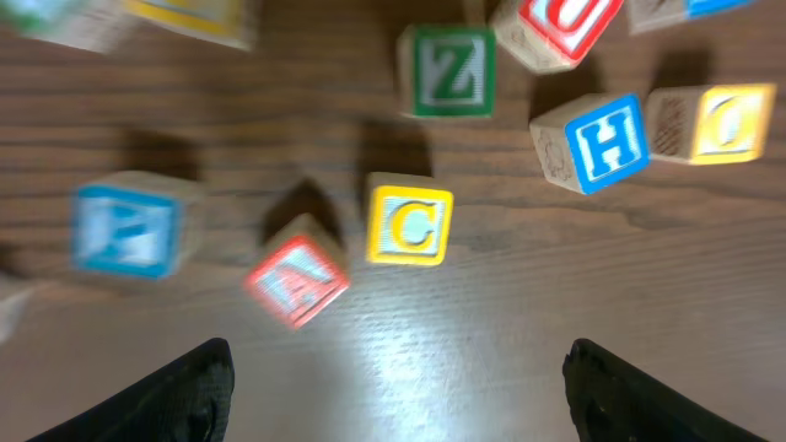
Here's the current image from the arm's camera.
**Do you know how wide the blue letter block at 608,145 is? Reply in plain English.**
Roughly 3.0 cm.

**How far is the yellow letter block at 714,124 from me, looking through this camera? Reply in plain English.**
I'd say 15.6 cm.

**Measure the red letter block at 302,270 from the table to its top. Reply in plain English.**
It stands 3.1 cm high.

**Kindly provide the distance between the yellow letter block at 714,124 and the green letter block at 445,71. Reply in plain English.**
They're about 11.2 cm apart.

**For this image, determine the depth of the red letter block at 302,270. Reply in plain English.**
14.9 cm or so.

